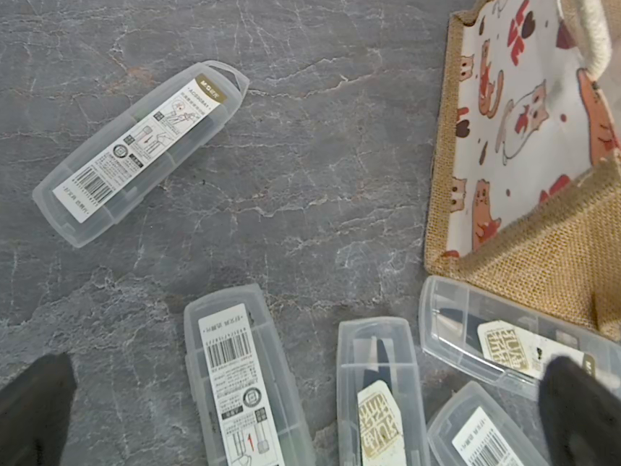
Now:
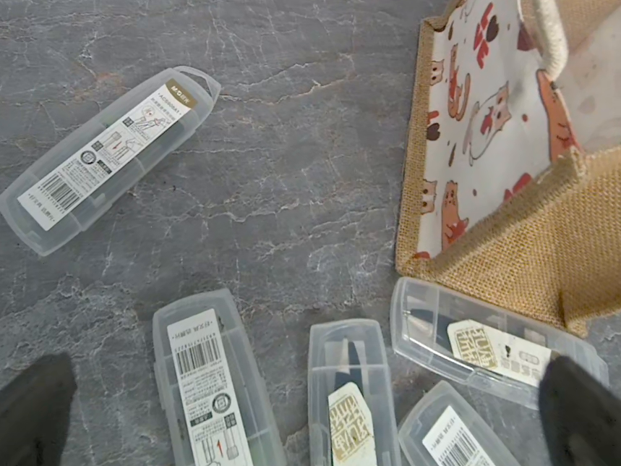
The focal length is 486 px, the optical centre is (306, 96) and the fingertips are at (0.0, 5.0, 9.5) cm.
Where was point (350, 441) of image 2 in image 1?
[380, 439]
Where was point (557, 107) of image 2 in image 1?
[598, 108]
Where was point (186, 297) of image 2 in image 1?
[217, 291]
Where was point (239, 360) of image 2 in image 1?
[269, 355]
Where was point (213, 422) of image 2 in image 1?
[244, 416]
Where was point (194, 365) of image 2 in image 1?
[224, 358]
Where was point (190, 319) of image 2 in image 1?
[221, 313]
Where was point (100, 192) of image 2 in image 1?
[132, 186]
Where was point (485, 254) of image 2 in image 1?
[517, 254]
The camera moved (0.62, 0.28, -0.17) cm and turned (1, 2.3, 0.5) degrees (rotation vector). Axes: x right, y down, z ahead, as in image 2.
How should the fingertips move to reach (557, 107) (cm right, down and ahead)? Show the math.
Same point in image 1: (598, 108)
Lens distortion: small, but non-square pixels can throw off triangulation
Depth by eye ≈ 21.1 cm
Right of the camera = (x − centre x) × depth ÷ focal length = (557 − 306) × 21.1 ÷ 486 = 10.9 cm
Down from the camera = (y − centre y) × depth ÷ focal length = (107 − 96) × 21.1 ÷ 486 = 0.5 cm
Offset = (right, down, depth) − fingertips = (10.9, 0.5, 21.1) − (0.0, 5.0, 9.5) = (10.9, -4.5, 11.6) cm
If I closed now, would that point be between the fingertips? no
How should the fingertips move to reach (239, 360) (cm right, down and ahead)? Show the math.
Same point in image 1: (269, 355)
Lens distortion: small
Corrected for the turn = (269, 355) rotated by (-1, -2.3, -0.5) degrees = (251, 367)
Disparity in x = 251 − 239 = 12 px
Pixels from centre = 251 − 306 = -55 px
Depth = (focal length × move right − pixels from centre × move ahead) ÷ disparity = (486 × 0.62 − (-55) × (-0.17)) ÷ 12 = (301.32 − 9.35) ÷ 12 = 291.97 ÷ 12 = 24.3 cm
Right of the camera ≈ -3.3 cm
Down from the camera ≈ 12.4 cm
Offset = (right, down, depth) − fingertips = (-3.3, 12.4, 24.3) − (0.0, 5.0, 9.5) = (-3.3, 7.4, 14.8) cm
If I closed now, would that point be between the fingertips? no
